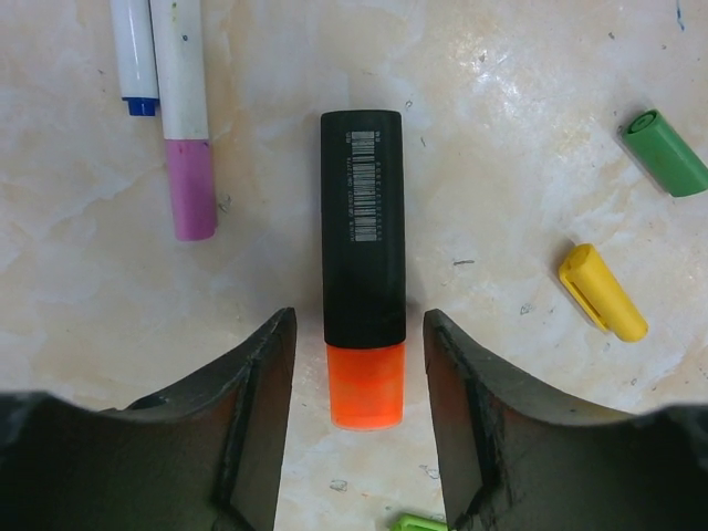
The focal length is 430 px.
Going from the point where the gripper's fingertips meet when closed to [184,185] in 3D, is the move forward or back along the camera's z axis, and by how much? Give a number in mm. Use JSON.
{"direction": "back", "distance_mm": 22}

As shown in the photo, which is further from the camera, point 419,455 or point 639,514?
point 419,455

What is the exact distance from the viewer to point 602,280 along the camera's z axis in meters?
0.15

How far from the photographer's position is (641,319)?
0.15m

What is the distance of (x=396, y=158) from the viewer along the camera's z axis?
129 millimetres

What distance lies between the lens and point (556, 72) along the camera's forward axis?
0.441 feet

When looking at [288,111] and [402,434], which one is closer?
[288,111]

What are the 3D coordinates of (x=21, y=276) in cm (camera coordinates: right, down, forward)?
(-11.2, 0.3, 14.1)

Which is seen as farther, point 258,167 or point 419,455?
point 419,455

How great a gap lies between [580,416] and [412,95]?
4.09 inches

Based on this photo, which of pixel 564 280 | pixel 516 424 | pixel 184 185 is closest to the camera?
pixel 516 424

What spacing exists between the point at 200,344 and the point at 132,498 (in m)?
0.11

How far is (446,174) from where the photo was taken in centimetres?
14.2

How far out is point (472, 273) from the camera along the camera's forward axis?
15.3cm

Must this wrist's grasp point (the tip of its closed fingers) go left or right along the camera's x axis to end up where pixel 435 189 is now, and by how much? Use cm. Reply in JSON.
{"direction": "right", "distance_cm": 2.4}

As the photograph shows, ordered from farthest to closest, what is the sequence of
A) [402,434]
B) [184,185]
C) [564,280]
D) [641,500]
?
1. [402,434]
2. [564,280]
3. [184,185]
4. [641,500]

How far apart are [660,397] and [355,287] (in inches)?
5.54

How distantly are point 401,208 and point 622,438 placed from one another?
99mm

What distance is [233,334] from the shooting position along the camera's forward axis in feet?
0.50

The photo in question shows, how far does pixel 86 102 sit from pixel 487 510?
14.8 centimetres

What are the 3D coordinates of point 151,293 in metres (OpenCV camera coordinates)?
(-0.071, 0.009, 0.147)

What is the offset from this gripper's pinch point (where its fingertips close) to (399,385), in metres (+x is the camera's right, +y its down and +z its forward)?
(0.013, 0.022, 0.000)

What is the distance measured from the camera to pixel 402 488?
181 mm

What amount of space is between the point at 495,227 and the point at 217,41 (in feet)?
0.34

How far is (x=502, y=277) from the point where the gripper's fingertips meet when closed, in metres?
0.05

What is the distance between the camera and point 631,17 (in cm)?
13.1

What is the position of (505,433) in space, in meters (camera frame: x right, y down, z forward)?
(0.022, 0.026, 0.066)
